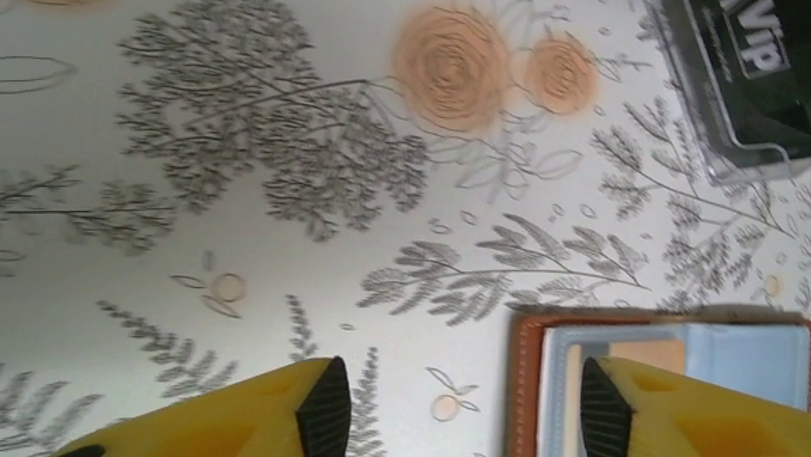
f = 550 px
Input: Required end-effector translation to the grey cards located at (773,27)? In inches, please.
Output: right 4.3 inches; up 1.5 inches; forward 4.9 inches
